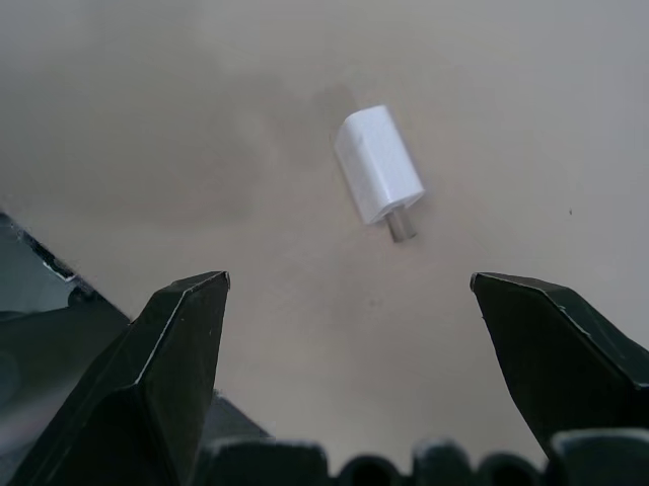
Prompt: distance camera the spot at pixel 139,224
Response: 7 in

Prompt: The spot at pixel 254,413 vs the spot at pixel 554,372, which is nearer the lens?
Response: the spot at pixel 554,372

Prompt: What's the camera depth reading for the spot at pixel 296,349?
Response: 7 in

